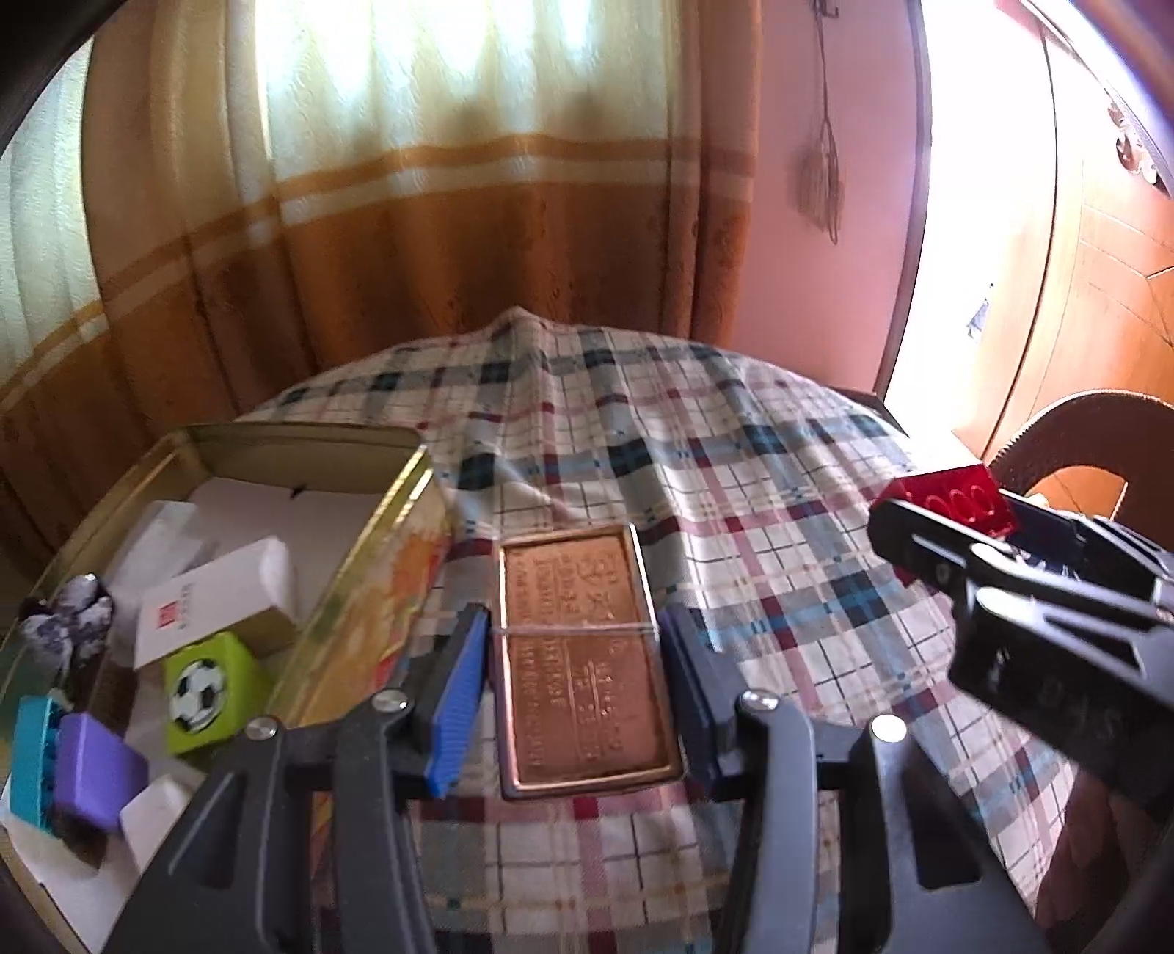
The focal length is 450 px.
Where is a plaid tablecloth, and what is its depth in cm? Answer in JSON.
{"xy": [661, 441], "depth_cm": 24.1}
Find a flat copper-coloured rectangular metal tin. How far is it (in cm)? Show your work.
Location: (584, 661)
Opposite edges: (491, 671), (659, 652)
Size in pixels = sqrt((659 - 491)**2 + (671 - 652)**2) = 169 px
Real size ~ 4.1 cm
Depth = focal length * real size / size in pixels = 450 * 4.1 / 169 = 10.9 cm
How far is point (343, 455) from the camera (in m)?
0.187
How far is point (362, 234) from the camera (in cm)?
46.5
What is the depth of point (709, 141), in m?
0.400
